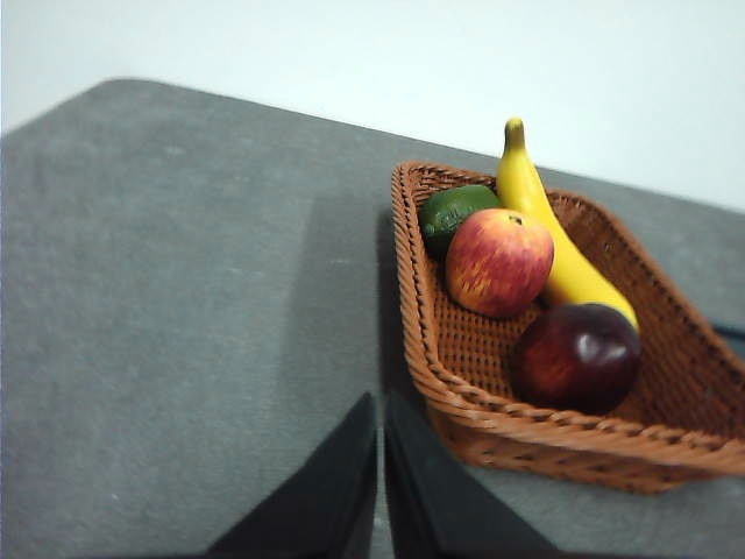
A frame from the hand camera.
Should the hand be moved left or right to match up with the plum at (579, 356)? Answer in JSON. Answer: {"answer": "right"}
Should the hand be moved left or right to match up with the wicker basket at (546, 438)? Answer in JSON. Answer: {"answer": "right"}
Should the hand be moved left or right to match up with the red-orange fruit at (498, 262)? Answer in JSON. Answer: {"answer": "right"}
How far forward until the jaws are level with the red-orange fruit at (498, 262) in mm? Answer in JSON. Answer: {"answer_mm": 210}
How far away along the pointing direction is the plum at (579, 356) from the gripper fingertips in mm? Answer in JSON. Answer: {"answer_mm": 132}
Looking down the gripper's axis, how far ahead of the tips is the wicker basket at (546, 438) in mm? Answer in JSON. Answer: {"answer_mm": 77}
